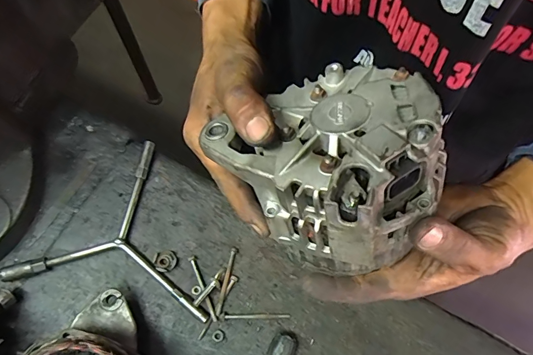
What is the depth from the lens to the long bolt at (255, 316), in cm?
42.1
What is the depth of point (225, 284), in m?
0.43
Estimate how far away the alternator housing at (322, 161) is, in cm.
27.2
